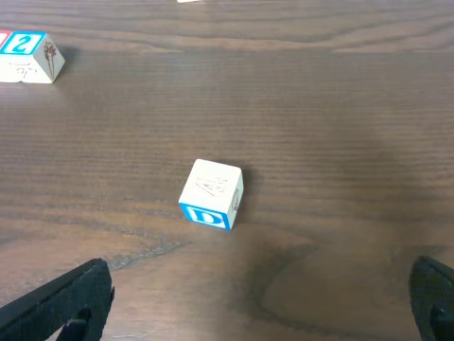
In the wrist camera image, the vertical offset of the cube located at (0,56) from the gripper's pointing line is 0.052 meters up.
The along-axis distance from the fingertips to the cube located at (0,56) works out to 0.187 meters.
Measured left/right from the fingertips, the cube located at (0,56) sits 0.207 meters to the left.
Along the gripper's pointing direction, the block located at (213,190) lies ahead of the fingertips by 0.085 meters.
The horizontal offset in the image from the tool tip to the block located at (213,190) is 0.025 meters to the left.
